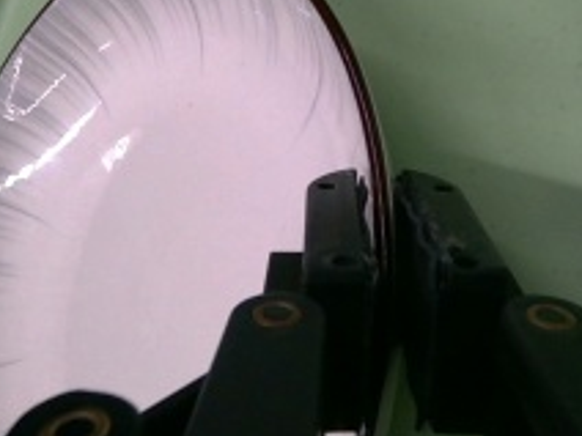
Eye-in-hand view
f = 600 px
Operator: Is the point at <536, 72> less than 18 centimeters away from where the picture was taken? (Y/N)
Robot: Y
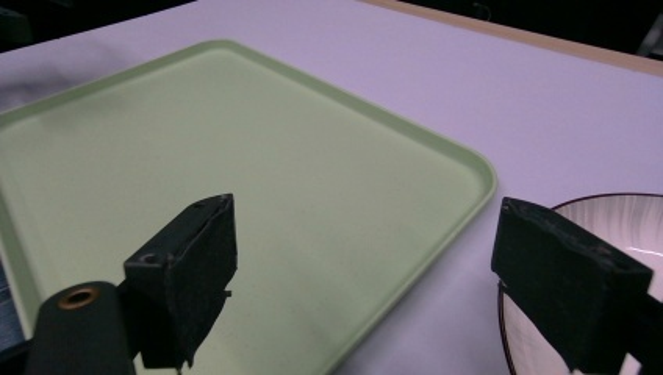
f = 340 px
Operator: Is the point at <468, 285> less than 9 centimeters away from where the picture was taken? (Y/N)
Robot: N
